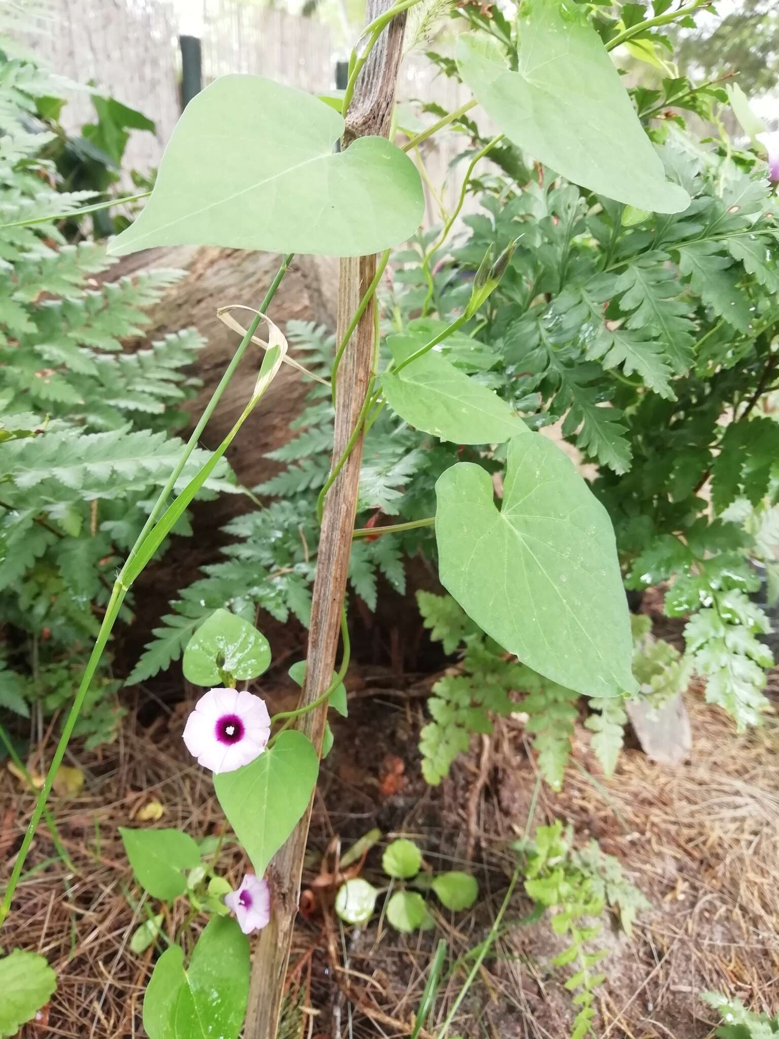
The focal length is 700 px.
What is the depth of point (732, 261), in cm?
42.7
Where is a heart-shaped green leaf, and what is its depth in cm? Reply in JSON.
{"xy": [274, 179], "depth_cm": 21.6}
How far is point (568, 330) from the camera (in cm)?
45.0
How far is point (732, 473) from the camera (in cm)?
49.6
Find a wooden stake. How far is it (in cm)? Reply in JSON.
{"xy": [331, 531], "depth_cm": 33.3}
